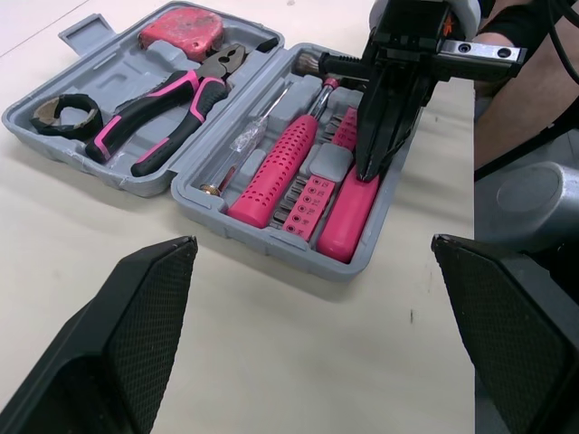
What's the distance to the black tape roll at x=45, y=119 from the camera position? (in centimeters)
22.2 centimeters.
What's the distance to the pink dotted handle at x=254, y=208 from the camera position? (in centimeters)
19.1 centimeters.
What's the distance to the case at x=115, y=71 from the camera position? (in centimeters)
26.2 centimeters.
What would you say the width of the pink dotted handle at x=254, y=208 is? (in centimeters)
2.0 centimeters.
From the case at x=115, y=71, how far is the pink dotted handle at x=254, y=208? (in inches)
6.6 inches.
